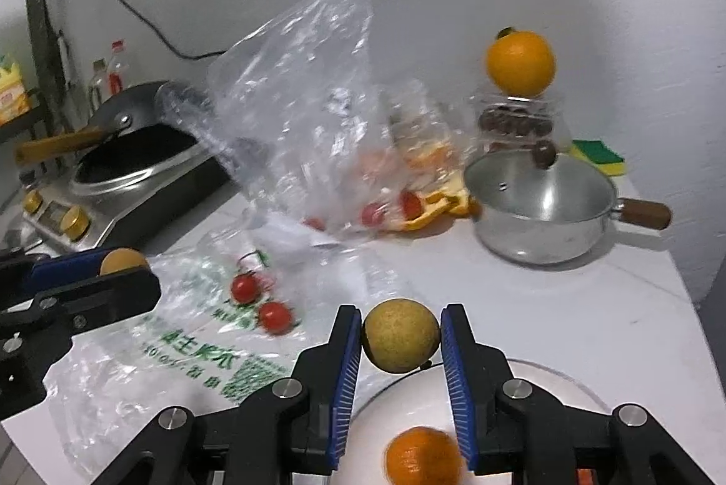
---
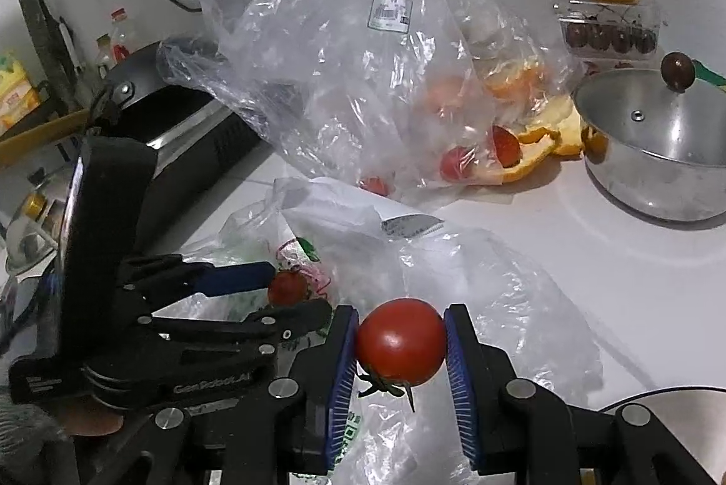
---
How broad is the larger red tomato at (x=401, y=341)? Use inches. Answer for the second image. 1
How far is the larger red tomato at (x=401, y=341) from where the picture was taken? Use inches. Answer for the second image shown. 4
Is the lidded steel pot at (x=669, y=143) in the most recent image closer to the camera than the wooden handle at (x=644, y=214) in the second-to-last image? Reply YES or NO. YES.
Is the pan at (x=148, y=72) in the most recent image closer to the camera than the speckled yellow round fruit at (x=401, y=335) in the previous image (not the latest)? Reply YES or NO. NO.
